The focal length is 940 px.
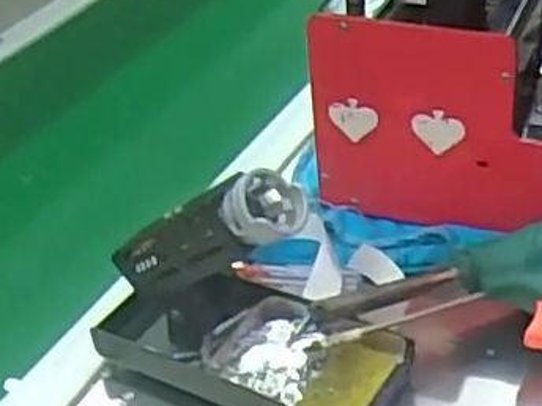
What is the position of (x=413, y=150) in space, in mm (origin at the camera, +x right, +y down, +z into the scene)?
(88, -33, 577)

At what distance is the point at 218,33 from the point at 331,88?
20.76 inches

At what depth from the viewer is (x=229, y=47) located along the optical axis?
3.555 ft

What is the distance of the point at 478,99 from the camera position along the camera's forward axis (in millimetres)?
538

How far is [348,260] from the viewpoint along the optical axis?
0.596m

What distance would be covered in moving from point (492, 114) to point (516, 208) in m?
0.073

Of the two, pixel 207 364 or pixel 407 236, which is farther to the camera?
pixel 407 236

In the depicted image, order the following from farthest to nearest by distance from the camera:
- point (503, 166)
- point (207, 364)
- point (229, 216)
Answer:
point (503, 166)
point (207, 364)
point (229, 216)

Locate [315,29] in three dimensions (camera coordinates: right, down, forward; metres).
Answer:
(0.026, -0.102, 0.548)

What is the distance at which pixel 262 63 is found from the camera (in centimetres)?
109.5

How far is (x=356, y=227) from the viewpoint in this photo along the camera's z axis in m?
0.606

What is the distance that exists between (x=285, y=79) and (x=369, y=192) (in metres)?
0.516

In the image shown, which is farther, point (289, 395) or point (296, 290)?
point (296, 290)

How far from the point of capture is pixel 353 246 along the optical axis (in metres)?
0.600

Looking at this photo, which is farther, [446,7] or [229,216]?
[446,7]

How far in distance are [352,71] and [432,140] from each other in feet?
0.213

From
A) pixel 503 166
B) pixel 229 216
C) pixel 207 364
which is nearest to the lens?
pixel 229 216

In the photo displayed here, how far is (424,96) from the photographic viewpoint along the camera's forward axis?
550 millimetres

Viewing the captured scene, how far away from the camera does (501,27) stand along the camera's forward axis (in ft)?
1.777

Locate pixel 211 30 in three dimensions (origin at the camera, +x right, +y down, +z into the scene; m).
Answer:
(-0.067, -0.197, 1.078)

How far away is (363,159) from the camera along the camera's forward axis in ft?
1.962

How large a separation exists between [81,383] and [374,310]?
6.73 inches

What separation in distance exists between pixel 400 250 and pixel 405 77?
0.110m
